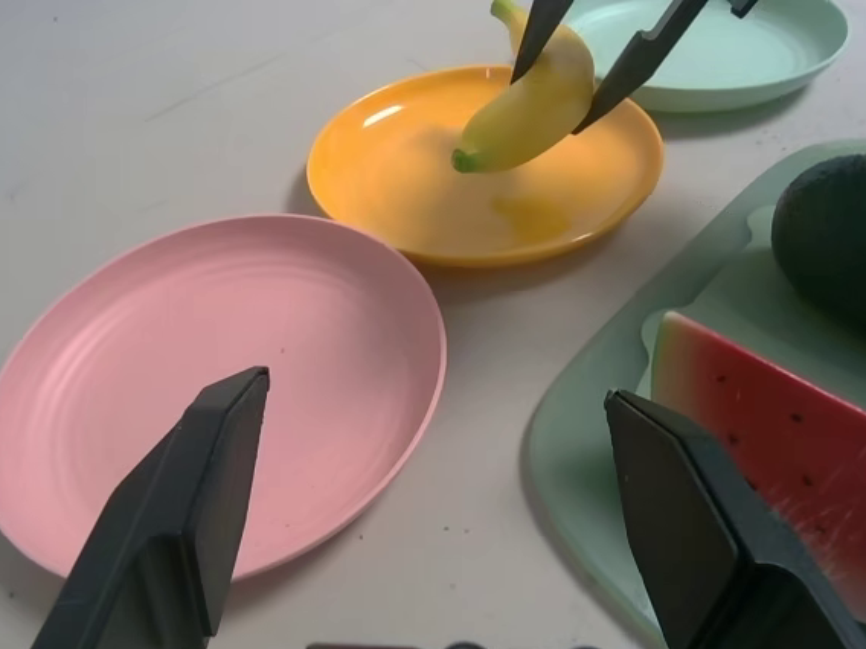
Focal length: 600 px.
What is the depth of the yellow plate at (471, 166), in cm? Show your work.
Actual span ≈ 19.9 cm
Edge pixels: (307, 166), (660, 166)
Apparent span = 660 - 307 = 353 px
Depth = focal length · actual span / apparent span = 600 · 19.9 / 353 = 33.8 cm
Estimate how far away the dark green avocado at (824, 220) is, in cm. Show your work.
Actual span ≈ 6.2 cm
Edge pixels: (824, 162), (824, 310)
Apparent span = 310 - 162 = 148 px
Depth = focal length · actual span / apparent span = 600 · 6.2 / 148 = 25.1 cm
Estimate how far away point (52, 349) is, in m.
0.287
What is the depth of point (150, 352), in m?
0.298
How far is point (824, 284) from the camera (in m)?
0.254
